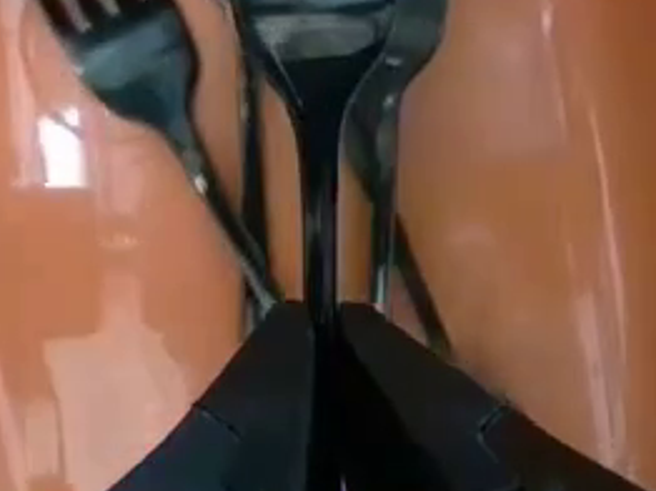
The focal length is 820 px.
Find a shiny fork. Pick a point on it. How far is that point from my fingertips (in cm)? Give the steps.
Where the fingertips would meet: pixel (336, 351), depth ≈ 10.9 cm
Shiny fork: pixel (123, 36), depth ≈ 16.9 cm
Ahead = object depth - fingertip depth = 16.9 - 10.9 = 6.0 cm
Right of the fingertips ≈ -3.8 cm
Down from the fingertips ≈ -5.5 cm
Straight-line distance = sqrt(ahead^2 + right^2 + down^2) = sqrt(6.0^2 + (-3.8)^2 + (-5.5)^2) = 9.0 cm
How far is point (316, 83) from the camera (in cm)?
11.7
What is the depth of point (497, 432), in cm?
7.1
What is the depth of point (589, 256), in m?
0.18
